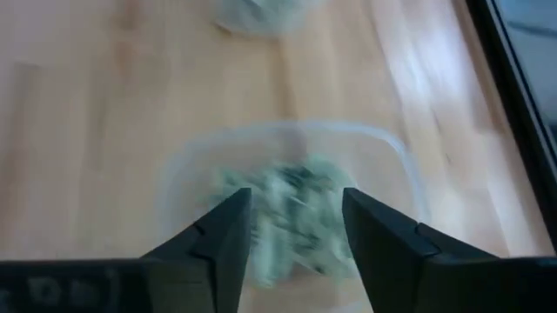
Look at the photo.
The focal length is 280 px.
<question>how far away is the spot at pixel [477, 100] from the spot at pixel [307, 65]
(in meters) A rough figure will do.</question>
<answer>The segment joining the spot at pixel [307, 65] and the spot at pixel [477, 100] has a length of 0.18 metres.</answer>
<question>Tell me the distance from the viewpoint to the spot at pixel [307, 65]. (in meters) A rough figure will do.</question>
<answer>By my estimate, the spot at pixel [307, 65] is 0.23 metres from the camera.</answer>
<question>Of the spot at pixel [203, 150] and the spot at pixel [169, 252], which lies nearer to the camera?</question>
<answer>Comparing the spot at pixel [203, 150] with the spot at pixel [169, 252], the nearer to the camera is the spot at pixel [169, 252].</answer>
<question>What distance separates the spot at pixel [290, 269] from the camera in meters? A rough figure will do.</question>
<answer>From where the picture was taken, the spot at pixel [290, 269] is about 0.17 metres away.</answer>
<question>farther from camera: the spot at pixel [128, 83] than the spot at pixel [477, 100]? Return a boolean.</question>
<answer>False</answer>
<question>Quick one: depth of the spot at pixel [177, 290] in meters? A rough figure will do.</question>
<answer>The estimated depth of the spot at pixel [177, 290] from the camera is 0.04 metres.</answer>
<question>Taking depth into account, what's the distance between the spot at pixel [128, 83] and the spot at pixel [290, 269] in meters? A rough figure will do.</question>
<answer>The straight-line distance between the spot at pixel [128, 83] and the spot at pixel [290, 269] is 0.16 metres.</answer>
